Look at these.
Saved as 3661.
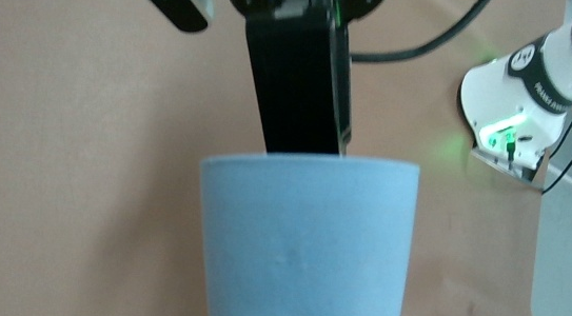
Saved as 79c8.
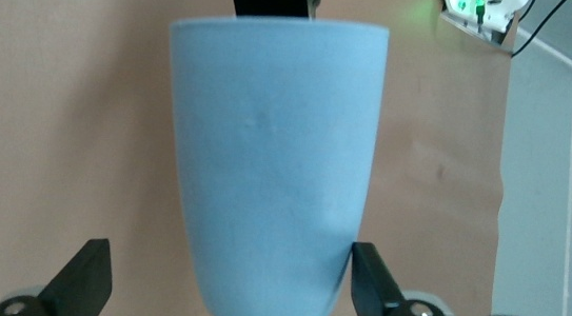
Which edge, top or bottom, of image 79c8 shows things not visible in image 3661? Bottom
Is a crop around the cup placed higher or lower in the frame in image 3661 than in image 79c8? Lower
